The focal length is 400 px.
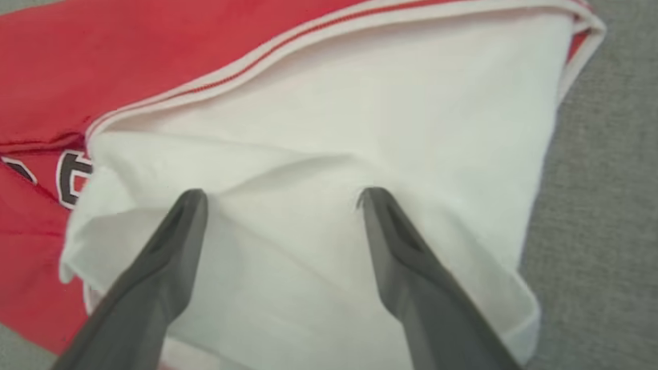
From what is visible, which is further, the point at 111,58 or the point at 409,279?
the point at 111,58

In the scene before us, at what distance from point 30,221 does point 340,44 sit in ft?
0.471

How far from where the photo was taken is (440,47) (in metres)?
0.113

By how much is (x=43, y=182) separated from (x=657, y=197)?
0.208 meters

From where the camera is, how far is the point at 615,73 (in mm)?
118

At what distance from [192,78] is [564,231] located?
0.121m

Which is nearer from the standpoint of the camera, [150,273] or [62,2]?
[150,273]

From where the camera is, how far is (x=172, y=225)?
88mm

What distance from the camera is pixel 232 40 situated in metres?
0.136

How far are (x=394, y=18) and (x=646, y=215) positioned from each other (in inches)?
3.18

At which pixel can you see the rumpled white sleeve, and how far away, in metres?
(399,119), 0.113 metres

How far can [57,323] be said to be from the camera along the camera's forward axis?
0.145m

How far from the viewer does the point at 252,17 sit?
0.138 m

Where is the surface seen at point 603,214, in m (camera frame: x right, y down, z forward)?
(0.070, 0.007, 0.111)

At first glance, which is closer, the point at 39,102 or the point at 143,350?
the point at 143,350

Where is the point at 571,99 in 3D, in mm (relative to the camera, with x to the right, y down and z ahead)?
(67, -24, 119)

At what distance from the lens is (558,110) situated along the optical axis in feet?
0.388

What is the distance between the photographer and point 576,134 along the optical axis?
0.382ft
